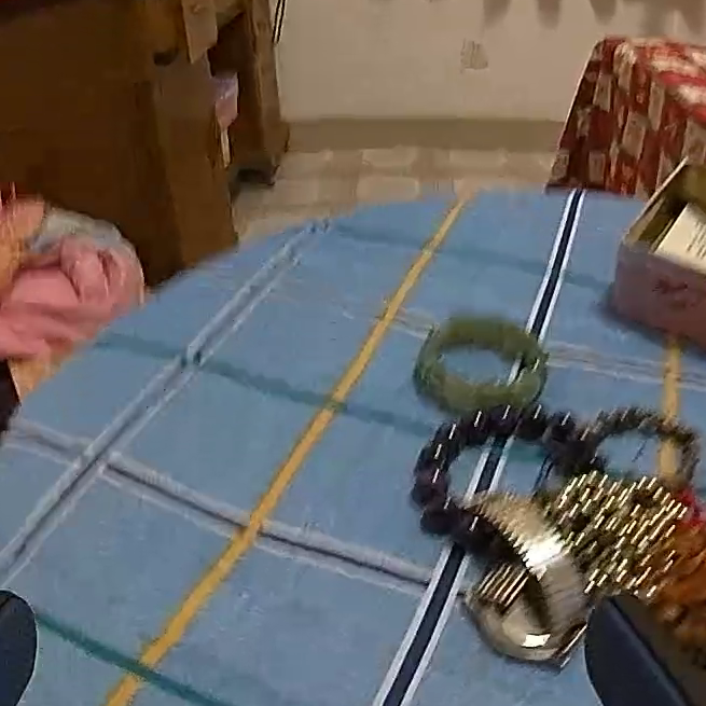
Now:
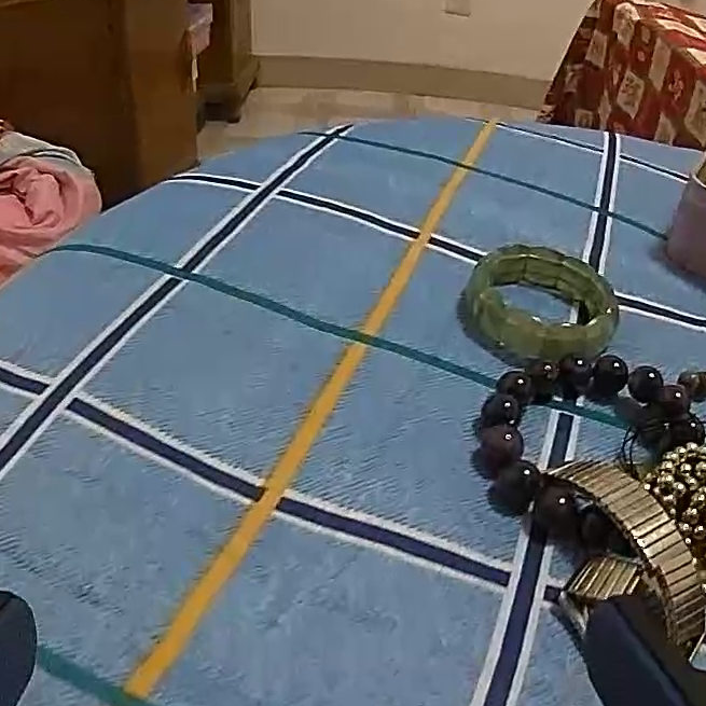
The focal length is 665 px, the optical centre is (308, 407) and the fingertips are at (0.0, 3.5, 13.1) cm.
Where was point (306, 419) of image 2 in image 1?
[282, 470]
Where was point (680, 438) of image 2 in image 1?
[586, 469]
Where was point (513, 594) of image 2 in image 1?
[430, 596]
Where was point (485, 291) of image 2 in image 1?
[431, 359]
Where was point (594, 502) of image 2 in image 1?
[496, 526]
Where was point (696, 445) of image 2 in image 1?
[597, 475]
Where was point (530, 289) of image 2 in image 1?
[477, 352]
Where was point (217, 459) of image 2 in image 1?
[214, 503]
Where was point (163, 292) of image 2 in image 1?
[177, 375]
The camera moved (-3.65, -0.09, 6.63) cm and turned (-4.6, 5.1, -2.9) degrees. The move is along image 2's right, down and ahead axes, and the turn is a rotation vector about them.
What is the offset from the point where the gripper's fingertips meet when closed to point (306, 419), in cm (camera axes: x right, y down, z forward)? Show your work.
Same point in image 1: (282, 470)
Lens distortion: small
Corrected for the turn = (282, 470) rotated by (4.6, -5.1, 2.9) degrees = (221, 414)
Parallax in x = 221 - 306 = -85 px
Pixels from centre = 221 - 308 = -87 px
Depth = (focal length * move right - pixels from centre * move ahead) / parallax = (665 * (-3.65) - (-87) * 6.63) / (-85) = (-2427.25 - (-576.81)) / (-85) = -1850.44 / (-85) = 21.8 cm
Right of the camera = (x - centre x) * depth / focal length = (306 - 308) * 21.8 / 665 = -0.1 cm
Down from the camera = (y - centre y) * depth / focal length = (419 - 407) * 21.8 / 665 = 0.4 cm
From the fingertips = (right, down, depth) - fingertips = (-0.1, 0.4, 21.8) - (0.0, 3.5, 13.1) = (-0.1, -3.1, 8.7) cm
If I closed now, would that point be between the fingertips? no
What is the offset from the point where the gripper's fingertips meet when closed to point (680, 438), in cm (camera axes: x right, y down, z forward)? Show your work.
Same point in image 1: (586, 469)
Lens distortion: too large to triangulate
Depth by eye ≈ 19.9 cm
Right of the camera ≈ 12.5 cm
Down from the camera ≈ 1.0 cm
From the fingertips = (right, down, depth) - fingertips = (12.5, 1.0, 19.9) - (0.0, 3.5, 13.1) = (12.5, -2.5, 6.8) cm
If I closed now, would that point be between the fingertips? no
